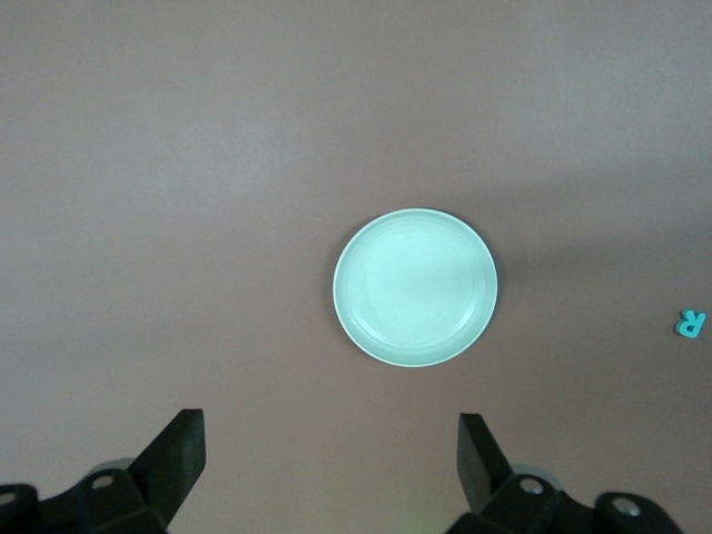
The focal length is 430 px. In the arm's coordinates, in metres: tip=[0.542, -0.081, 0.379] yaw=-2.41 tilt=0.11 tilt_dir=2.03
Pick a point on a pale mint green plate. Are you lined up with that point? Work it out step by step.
Pale mint green plate: at (416, 273)
Spot straight below the gripper: (360, 262)
Gap right in the picture: about 0.070 m
Gap up in the picture: about -0.015 m
Picture right, in the arm's axes = (cos(yaw), sin(yaw)) = (cos(-2.41), sin(-2.41)) = (-0.744, -0.668)
Picture up, in the arm's axes = (-sin(yaw), cos(yaw)) = (0.668, -0.744)
Move = gap right * picture right + gap up * picture up = 0.070 * (-0.744, -0.668) + (-0.015) * (0.668, -0.744) = (-0.062, -0.036) m
Goal = tip + move = (0.542, -0.081) + (-0.062, -0.036) = (0.480, -0.117) m
Distance to move = sqrt((-0.062)^2 + (-0.036)^2) = 0.072 m
Lined up (within 0.02 m)? 0.072 >= 0.02, so no
